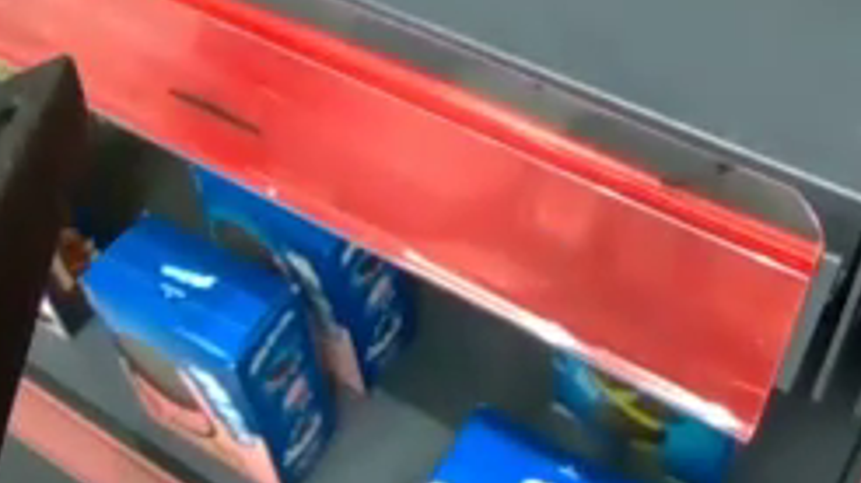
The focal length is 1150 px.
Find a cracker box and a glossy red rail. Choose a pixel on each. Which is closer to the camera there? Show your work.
Cracker box: pixel (201, 313), depth ≈ 52.2 cm
Glossy red rail: pixel (614, 260), depth ≈ 21.2 cm
Compare the depths: 21.2 < 52.2
Closer: glossy red rail
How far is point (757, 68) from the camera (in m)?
0.212
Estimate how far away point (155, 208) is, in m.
0.628
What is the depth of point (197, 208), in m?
0.618
